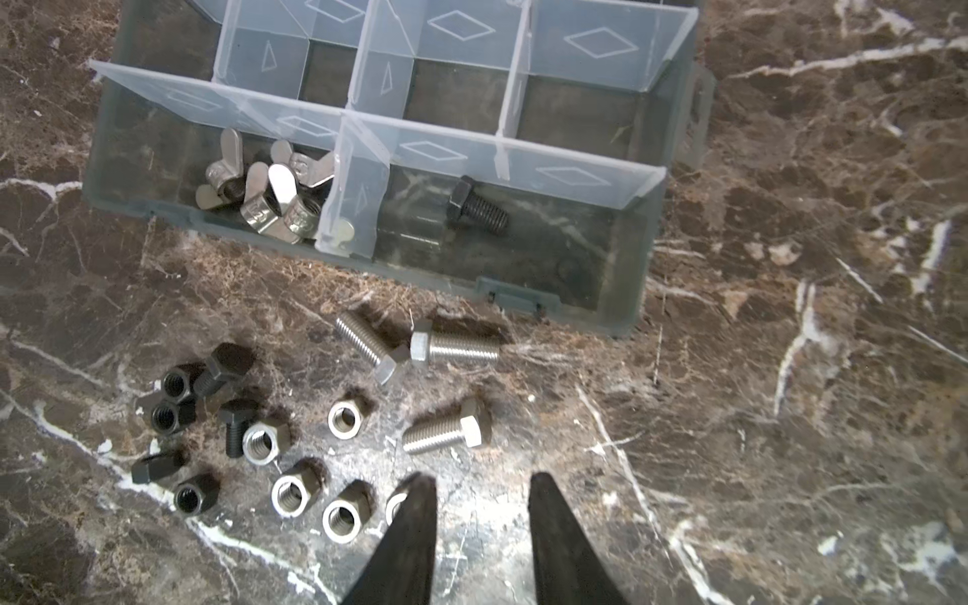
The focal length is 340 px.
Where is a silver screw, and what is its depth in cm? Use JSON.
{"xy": [431, 345], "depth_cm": 19.0}
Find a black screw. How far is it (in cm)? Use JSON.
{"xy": [465, 202], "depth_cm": 18.8}
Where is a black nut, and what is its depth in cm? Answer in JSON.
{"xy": [156, 467], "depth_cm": 21.2}
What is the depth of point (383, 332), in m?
0.214
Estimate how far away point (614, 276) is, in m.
0.191
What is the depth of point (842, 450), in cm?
18.2
